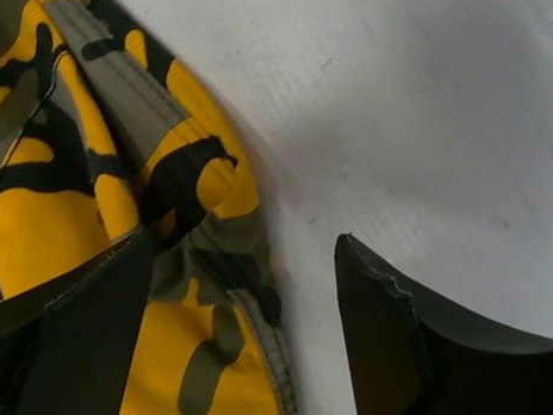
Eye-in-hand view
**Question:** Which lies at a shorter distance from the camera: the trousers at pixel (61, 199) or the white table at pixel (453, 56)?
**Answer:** The white table.

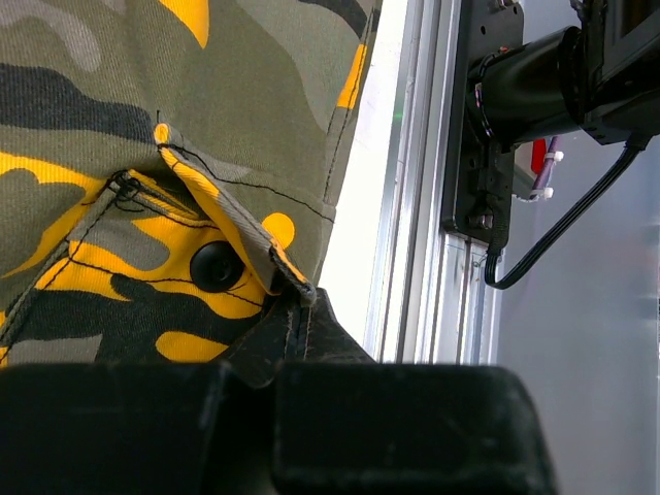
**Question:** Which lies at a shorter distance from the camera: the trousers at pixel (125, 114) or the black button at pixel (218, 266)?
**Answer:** The trousers.

